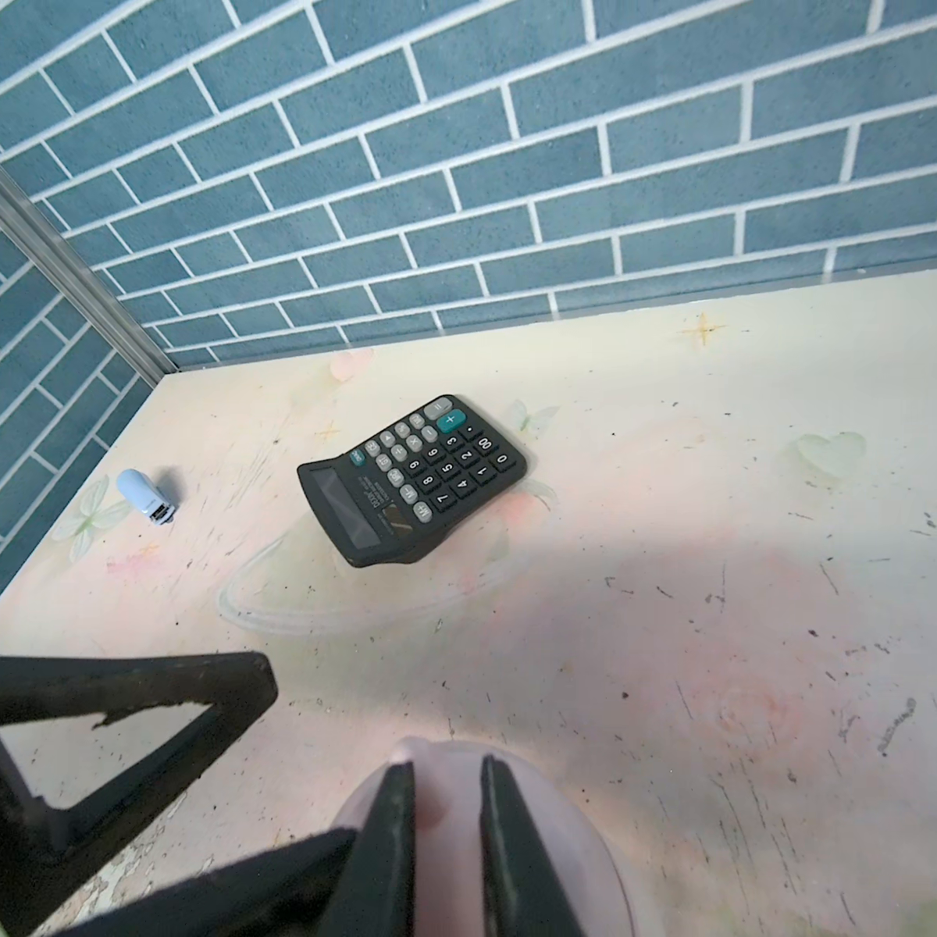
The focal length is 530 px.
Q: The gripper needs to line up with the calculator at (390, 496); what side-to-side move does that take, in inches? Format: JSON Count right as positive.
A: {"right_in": -1.4}
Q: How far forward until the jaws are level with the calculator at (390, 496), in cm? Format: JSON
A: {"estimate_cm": 27.4}
